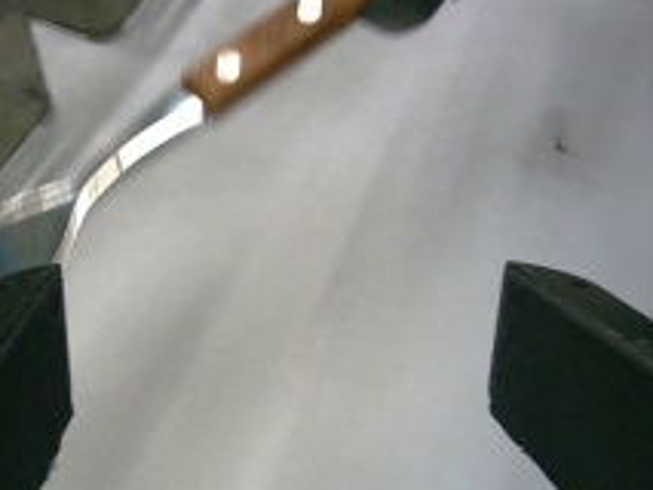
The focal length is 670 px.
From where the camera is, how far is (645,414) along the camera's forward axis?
0.249 feet

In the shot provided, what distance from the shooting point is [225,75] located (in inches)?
6.14

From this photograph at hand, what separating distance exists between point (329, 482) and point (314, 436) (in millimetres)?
15

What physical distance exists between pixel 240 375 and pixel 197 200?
2.82 inches

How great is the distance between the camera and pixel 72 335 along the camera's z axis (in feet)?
0.705

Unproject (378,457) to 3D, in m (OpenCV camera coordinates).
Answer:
(0.015, 0.066, 0.208)

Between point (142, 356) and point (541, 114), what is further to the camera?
point (541, 114)

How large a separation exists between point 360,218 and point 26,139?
136 millimetres

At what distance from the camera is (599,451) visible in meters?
0.083

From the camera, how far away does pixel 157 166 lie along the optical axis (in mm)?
255

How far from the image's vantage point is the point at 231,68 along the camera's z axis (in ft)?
0.514

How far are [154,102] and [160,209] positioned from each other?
5.4cm

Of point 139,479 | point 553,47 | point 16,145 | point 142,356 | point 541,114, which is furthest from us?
point 553,47

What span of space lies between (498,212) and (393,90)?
7.0 centimetres

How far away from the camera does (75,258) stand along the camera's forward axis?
0.754 feet

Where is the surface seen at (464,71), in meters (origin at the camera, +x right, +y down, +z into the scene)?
(0.058, -0.075, 0.302)

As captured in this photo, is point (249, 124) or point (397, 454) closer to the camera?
point (397, 454)

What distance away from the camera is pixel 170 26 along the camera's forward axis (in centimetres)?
29.7

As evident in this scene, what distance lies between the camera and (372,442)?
0.691 feet

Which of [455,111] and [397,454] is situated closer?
[397,454]

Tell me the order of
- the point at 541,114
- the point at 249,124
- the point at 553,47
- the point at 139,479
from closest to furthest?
the point at 139,479 < the point at 249,124 < the point at 541,114 < the point at 553,47

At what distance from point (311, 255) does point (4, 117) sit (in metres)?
0.124

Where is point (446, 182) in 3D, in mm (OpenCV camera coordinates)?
(45, -24, 269)
